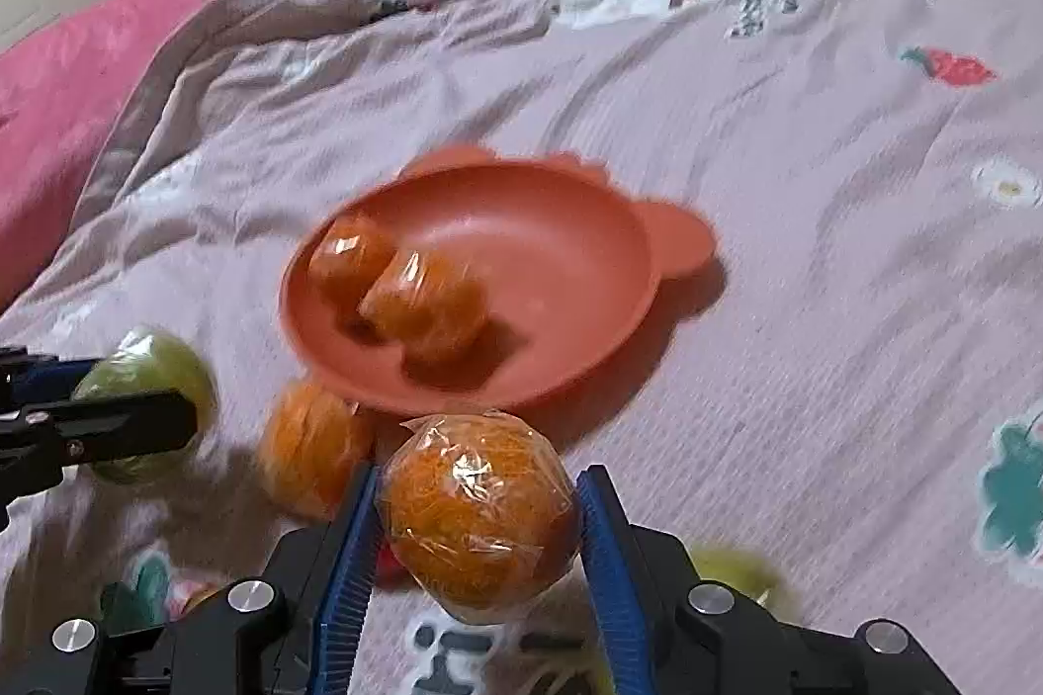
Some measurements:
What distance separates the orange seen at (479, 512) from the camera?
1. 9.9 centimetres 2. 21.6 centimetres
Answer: 1. 9.9 centimetres
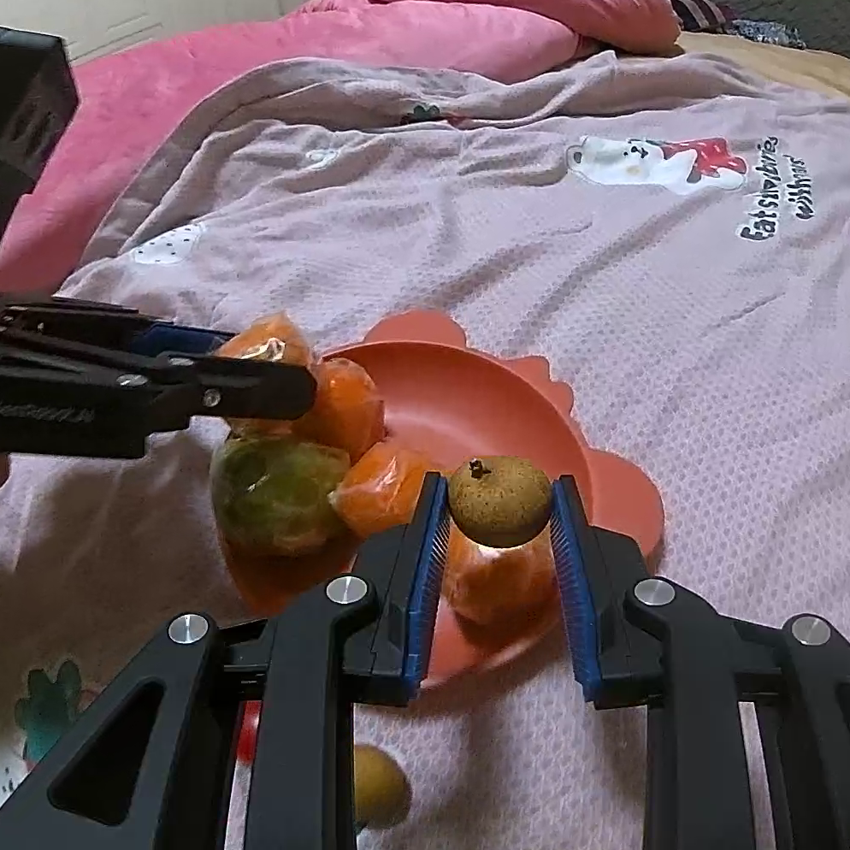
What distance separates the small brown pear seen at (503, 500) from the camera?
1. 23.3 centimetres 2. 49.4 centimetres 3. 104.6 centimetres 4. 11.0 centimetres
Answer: 4. 11.0 centimetres
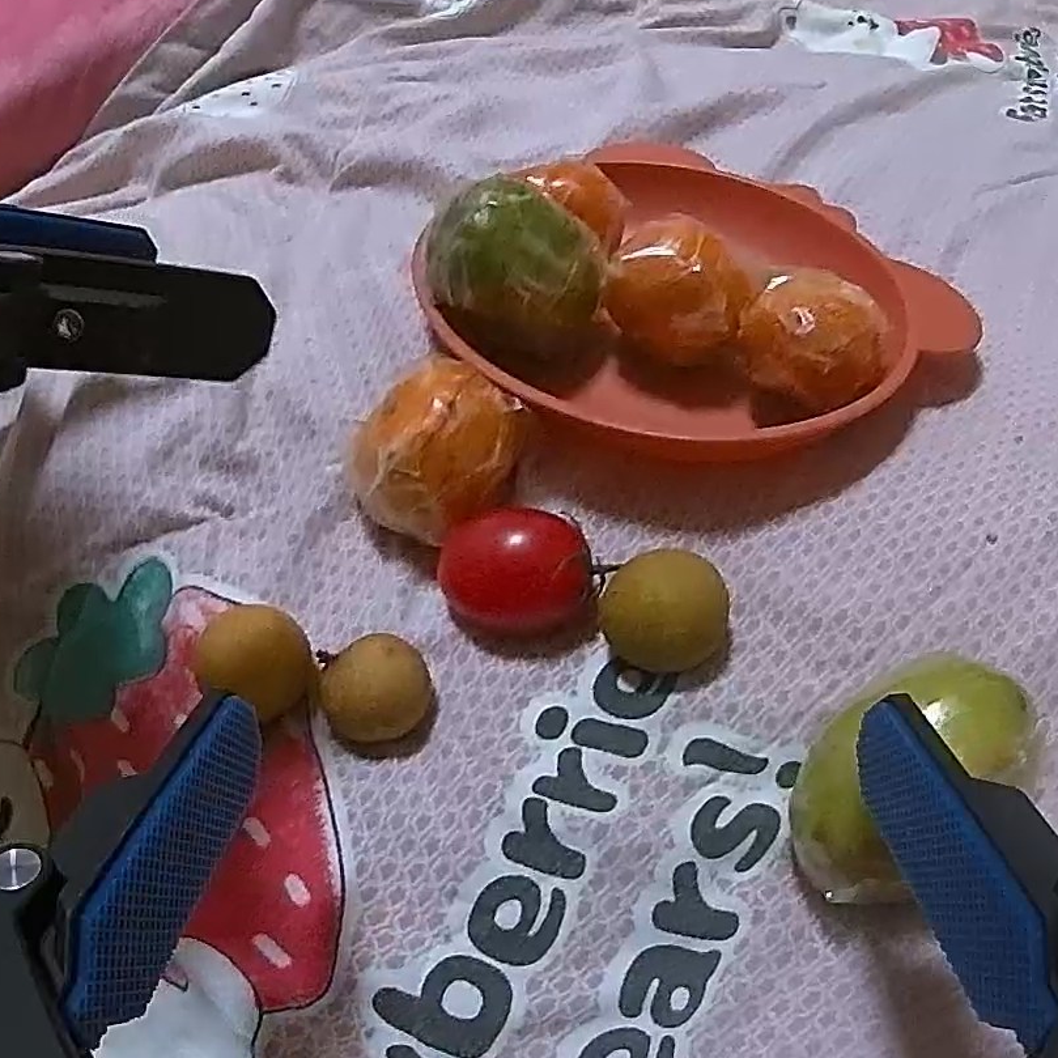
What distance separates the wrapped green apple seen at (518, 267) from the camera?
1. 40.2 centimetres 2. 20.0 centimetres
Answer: 2. 20.0 centimetres
